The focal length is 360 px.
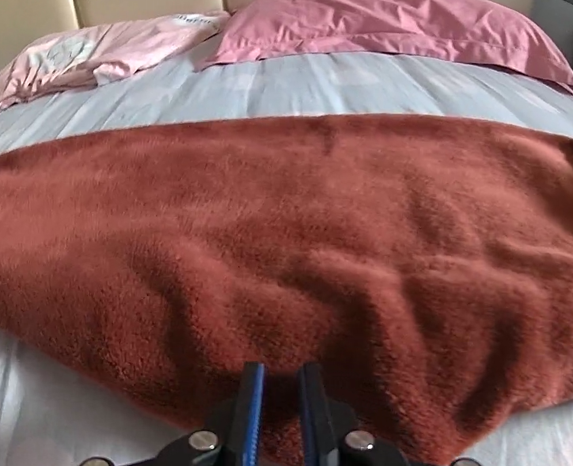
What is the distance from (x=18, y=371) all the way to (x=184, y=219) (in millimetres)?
152

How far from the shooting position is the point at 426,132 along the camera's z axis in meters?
0.265

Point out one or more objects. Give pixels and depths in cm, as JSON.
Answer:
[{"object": "rust-red fleece blanket", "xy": [286, 247], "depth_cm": 17.6}]

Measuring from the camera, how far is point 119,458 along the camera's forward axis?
0.134 metres

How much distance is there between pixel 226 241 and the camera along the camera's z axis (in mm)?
184

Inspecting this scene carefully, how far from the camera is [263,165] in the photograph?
243 mm

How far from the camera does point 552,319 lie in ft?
0.375

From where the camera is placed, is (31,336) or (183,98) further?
(183,98)

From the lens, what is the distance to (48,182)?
0.252 meters

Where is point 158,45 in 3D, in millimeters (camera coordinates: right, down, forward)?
(-260, -397, 630)

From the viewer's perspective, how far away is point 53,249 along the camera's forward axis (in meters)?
0.186

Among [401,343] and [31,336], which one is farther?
[31,336]

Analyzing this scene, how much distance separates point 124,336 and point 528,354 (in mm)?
170

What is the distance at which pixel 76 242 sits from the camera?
0.190 meters

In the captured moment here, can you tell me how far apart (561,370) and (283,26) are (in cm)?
64.4

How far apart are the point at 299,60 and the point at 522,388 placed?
1.813 ft

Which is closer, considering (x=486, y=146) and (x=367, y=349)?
(x=367, y=349)

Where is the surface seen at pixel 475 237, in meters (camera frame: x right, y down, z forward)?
(0.101, 0.000, 0.172)
